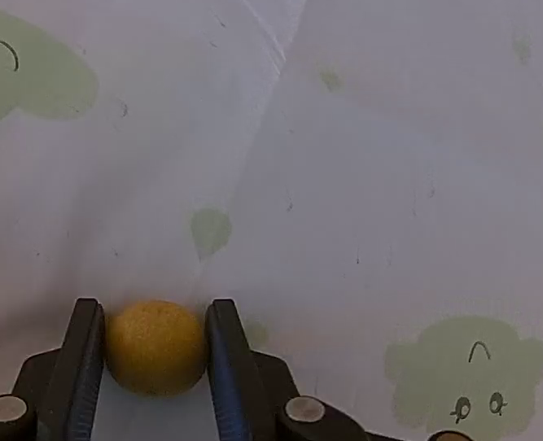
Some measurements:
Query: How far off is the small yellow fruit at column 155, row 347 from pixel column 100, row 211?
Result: 4.1 cm
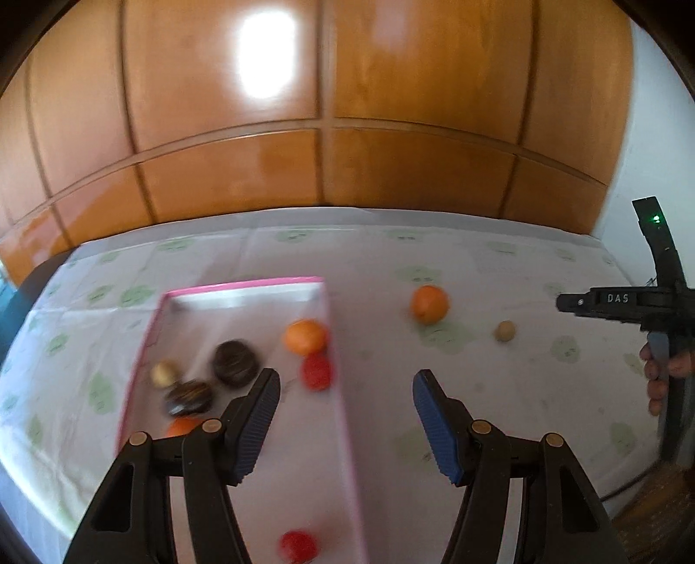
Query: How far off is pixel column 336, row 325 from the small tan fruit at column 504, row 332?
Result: 19.1 cm
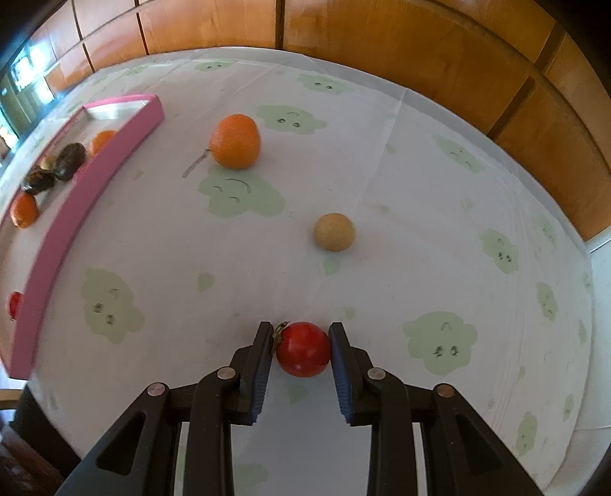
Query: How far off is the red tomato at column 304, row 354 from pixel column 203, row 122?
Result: 22.0 cm
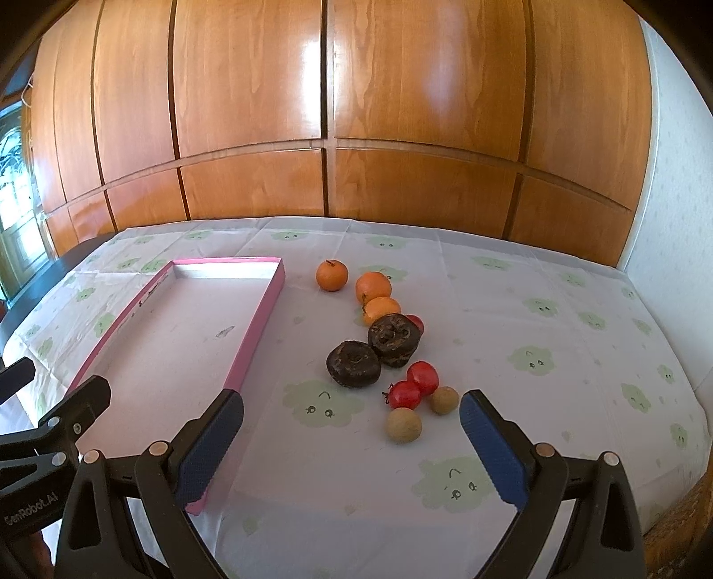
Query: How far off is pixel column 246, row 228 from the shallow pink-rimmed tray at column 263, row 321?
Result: 30.5 cm
